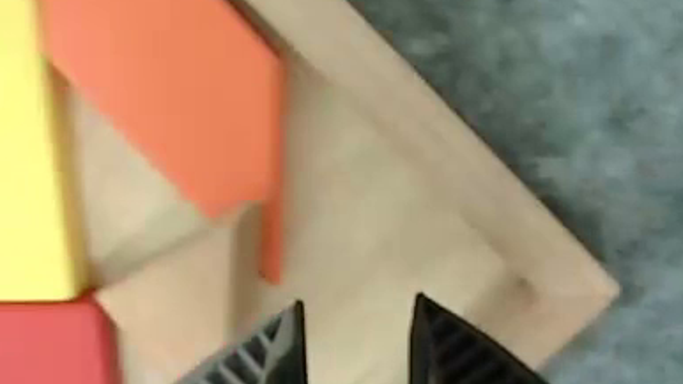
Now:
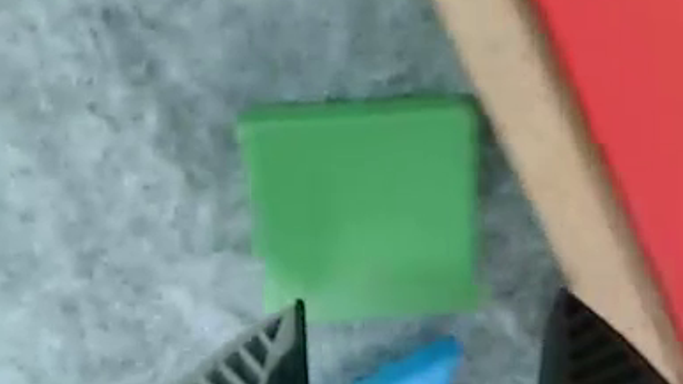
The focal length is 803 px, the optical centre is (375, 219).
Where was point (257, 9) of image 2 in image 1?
out of view
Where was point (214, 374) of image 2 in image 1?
on the gripper
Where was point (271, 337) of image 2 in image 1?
on the gripper
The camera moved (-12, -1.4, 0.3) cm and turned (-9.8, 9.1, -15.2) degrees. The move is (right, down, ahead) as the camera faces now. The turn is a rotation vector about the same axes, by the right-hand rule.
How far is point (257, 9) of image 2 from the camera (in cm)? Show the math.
Match in image 1: out of view, so can't triangulate
Estimated depth ≈ 11.3 cm
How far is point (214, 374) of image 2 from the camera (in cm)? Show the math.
Match in image 1: it moves with the camera, so can't triangulate
Estimated depth ≈ 10.2 cm
